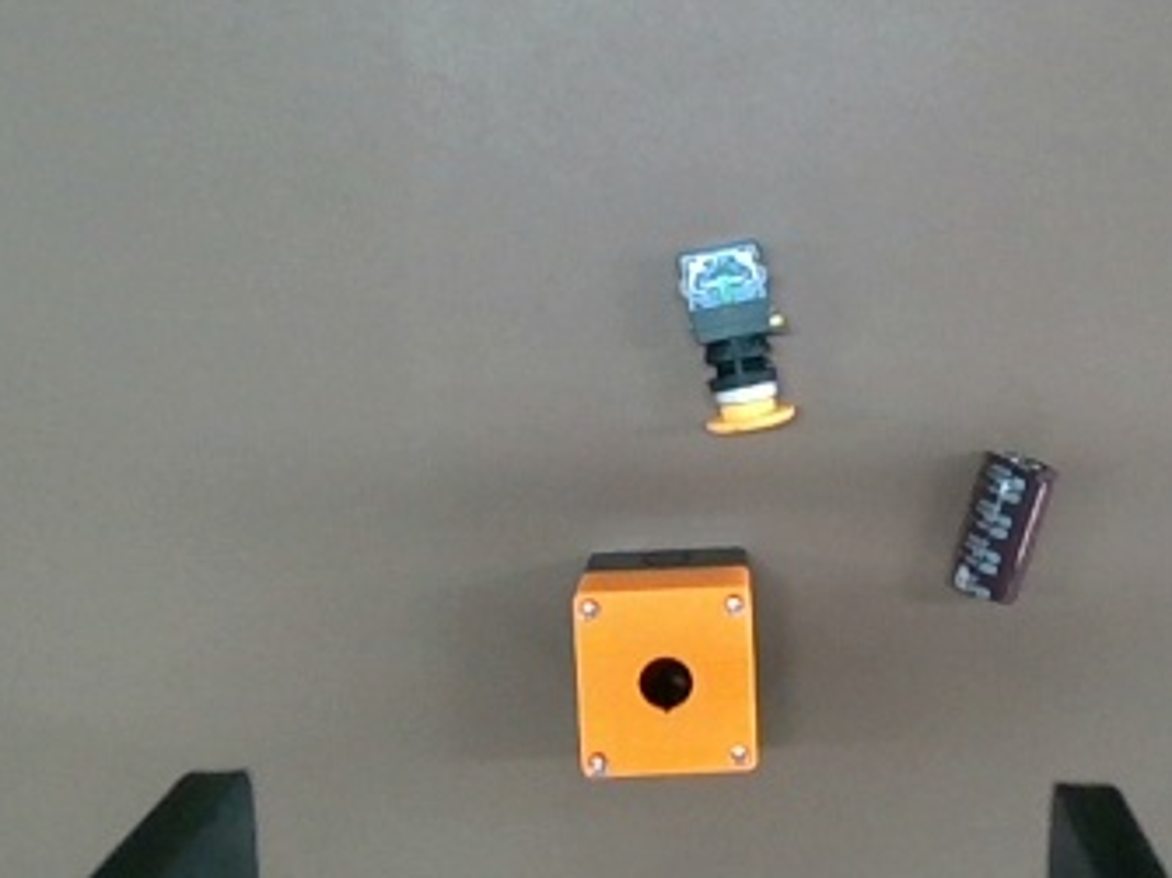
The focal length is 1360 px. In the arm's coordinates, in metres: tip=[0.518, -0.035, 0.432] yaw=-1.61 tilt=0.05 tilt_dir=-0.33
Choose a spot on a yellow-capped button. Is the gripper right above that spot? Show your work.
Yellow-capped button: pixel (739, 344)
Going straight down, the gripper lands at: (707, 388)
Error right in the picture: about 0.014 m
Error up in the picture: about 0.022 m
Picture right, in the arm's axes = (cos(yaw), sin(yaw)) = (cos(-1.61), sin(-1.61)) = (-0.039, -0.999)
Picture up, in the arm's axes = (-sin(yaw), cos(yaw)) = (0.999, -0.039)
Move = error right * picture right + error up * picture up = 0.014 * (-0.039, -0.999) + 0.022 * (0.999, -0.039) = (0.021, -0.015) m
Target = tip + move = (0.518, -0.035) + (0.021, -0.015) = (0.539, -0.050) m
Distance to move = sqrt(0.021^2 + (-0.015)^2) = 0.026 m
Lined up (within 0.02 m)? 0.026 >= 0.02, so no
